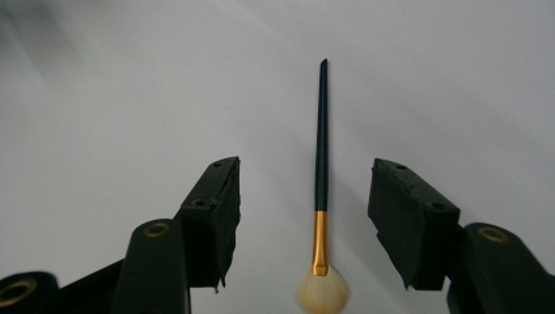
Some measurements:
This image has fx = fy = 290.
### Camera-to-point at column 263, row 190 range? Give it in m. Number only.
0.183

### For this image, determine the depth of the point at column 135, row 186. Give it in m. Number only.
0.205

### distance camera the point at column 316, row 148
Give it in m. Number only.
0.186

